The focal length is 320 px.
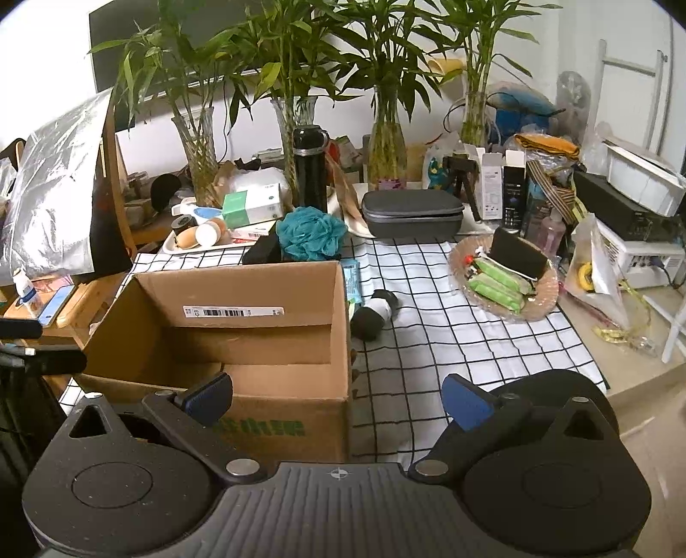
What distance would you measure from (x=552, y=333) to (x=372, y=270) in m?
0.344

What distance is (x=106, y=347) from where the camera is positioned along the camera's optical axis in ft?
0.900

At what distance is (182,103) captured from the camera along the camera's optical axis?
23.33 inches

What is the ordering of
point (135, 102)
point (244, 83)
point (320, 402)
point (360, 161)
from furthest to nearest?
point (360, 161)
point (244, 83)
point (135, 102)
point (320, 402)

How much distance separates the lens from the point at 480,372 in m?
0.406

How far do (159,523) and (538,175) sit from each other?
721mm

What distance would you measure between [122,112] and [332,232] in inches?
30.95

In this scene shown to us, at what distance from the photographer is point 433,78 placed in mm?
647

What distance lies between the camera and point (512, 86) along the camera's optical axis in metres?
0.876

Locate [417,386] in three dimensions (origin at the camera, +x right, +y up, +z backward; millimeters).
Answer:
(102, -113, -398)

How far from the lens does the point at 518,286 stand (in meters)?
0.484

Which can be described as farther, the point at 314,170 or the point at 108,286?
the point at 108,286

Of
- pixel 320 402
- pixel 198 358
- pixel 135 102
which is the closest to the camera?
pixel 320 402

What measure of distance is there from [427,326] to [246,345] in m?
0.267

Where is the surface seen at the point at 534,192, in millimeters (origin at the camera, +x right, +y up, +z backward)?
(411, 223, -561)

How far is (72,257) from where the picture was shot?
2.027ft

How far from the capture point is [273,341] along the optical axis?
39.7 centimetres

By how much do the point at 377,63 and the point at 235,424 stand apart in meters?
0.730

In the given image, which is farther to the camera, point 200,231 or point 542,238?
point 200,231

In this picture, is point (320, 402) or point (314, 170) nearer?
point (320, 402)

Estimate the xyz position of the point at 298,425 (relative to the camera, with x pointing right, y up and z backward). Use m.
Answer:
(-0.030, -0.094, -0.225)

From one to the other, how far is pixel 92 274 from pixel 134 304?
0.521 metres

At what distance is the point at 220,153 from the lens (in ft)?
3.928
